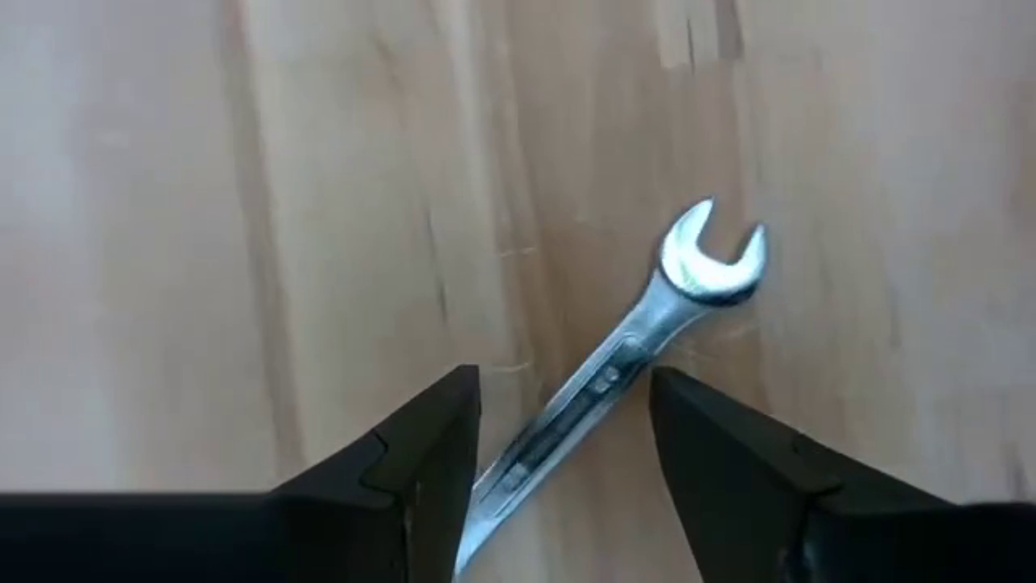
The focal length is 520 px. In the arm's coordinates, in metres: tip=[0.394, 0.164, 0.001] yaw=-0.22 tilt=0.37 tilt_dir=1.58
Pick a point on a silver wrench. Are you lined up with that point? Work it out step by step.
Silver wrench: pixel (640, 348)
Where the gripper would land: (571, 381)
Gap right in the picture ≈ 0.015 m
Gap up in the picture ≈ 0.006 m
Picture right, in the arm's axes = (cos(yaw), sin(yaw)) = (cos(-0.22), sin(-0.22)) = (0.976, -0.218)
Picture up, in the arm's axes = (-sin(yaw), cos(yaw)) = (0.218, 0.976)
Move = gap right × picture right + gap up × picture up = 0.015 × (0.976, -0.218) + 0.006 × (0.218, 0.976) = (0.016, 0.003) m
New position = tip + move = (0.394, 0.164) + (0.016, 0.003) = (0.410, 0.167) m
Distance to move = √(0.016² + 0.003²) = 0.016 m
Lined up (within 0.02 m)? 0.016 < 0.02, so yes
